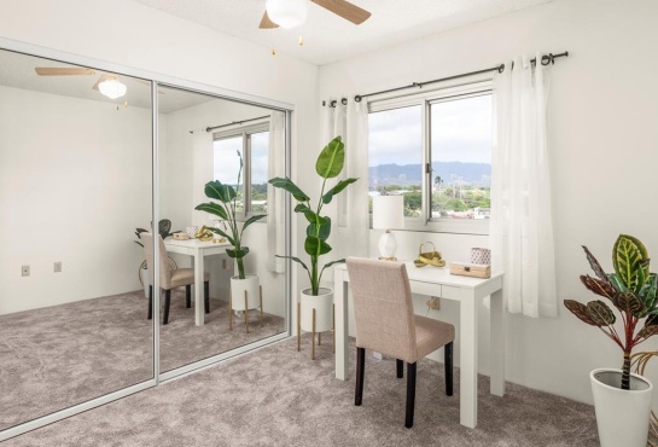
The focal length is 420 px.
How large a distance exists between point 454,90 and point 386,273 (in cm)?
165

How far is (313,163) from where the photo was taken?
4.01 m

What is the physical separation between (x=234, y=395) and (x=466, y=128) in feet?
8.15

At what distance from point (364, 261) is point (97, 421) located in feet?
5.75

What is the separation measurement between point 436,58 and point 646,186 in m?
1.70

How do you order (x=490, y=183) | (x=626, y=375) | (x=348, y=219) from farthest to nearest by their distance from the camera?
(x=348, y=219) > (x=490, y=183) > (x=626, y=375)

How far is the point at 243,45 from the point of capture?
3.40m

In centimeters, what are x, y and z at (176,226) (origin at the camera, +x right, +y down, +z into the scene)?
(-108, 1, 310)

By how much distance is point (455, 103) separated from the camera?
319 centimetres

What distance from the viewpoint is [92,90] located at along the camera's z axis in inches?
105

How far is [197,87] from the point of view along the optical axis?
3.11 metres

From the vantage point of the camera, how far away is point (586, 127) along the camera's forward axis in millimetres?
2455

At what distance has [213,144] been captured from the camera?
10.8 ft

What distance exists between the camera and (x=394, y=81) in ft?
11.2

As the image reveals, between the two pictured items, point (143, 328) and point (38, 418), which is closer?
point (38, 418)

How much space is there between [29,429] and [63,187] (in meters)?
1.35

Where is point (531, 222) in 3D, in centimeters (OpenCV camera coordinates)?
(129, -1, 258)

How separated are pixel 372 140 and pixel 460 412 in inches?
88.0

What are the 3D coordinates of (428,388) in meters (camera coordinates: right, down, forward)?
(0.67, 1.08, 2.81)

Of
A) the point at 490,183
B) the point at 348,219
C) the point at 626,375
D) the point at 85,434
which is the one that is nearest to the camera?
the point at 626,375

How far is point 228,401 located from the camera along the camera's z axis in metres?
2.70

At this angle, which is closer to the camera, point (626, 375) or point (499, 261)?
point (626, 375)
